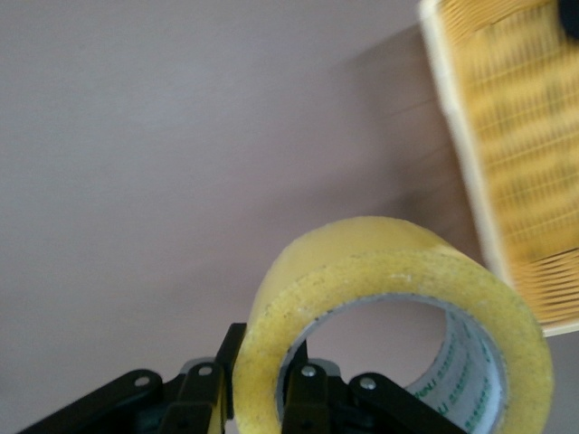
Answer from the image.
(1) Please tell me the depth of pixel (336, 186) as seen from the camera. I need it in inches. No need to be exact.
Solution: About 13 inches from the camera.
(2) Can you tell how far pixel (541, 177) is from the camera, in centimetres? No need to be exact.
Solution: Its depth is about 31 centimetres.
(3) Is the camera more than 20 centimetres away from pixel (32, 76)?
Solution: yes
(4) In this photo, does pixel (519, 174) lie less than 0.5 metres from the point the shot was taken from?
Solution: yes
